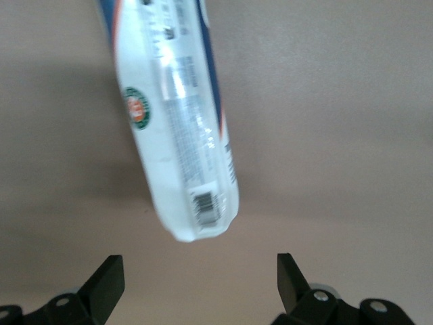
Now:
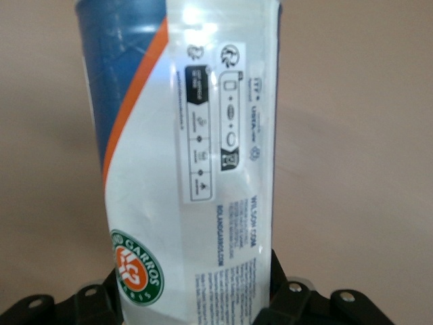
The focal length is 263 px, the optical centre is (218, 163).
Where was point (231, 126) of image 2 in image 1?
moved
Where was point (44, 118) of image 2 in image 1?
out of view
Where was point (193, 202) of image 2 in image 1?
moved
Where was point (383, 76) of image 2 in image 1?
out of view
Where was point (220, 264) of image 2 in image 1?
moved
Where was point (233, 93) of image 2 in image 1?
moved
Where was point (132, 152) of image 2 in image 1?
moved
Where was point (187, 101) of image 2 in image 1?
moved
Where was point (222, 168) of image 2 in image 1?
moved
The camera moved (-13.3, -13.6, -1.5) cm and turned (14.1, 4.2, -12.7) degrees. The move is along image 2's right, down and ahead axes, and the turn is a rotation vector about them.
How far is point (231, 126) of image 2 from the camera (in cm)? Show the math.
Same point in image 1: it moved, so can't triangulate
Depth by eye: about 7.9 cm
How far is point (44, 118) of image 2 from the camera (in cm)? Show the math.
Same point in image 1: out of view, so can't triangulate
Depth by eye: about 22.2 cm
